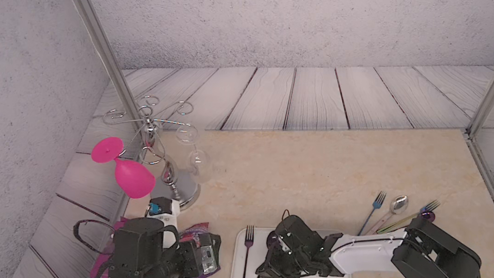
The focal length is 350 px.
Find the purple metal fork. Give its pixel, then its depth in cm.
(249, 231), 97.4 cm
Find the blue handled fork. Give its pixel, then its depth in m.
(377, 202), 1.047 m
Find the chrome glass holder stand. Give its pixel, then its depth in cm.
(172, 159), 99.5 cm
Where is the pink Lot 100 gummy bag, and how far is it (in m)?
(99, 270), 0.486 m
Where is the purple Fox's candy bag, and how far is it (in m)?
(189, 233), 0.959 m
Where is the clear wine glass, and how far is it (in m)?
(202, 167), 0.955 m
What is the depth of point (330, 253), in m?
0.69
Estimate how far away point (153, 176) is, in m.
0.95
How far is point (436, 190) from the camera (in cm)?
107.4
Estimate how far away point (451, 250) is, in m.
0.54
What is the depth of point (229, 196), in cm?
106.8
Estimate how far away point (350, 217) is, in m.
1.01
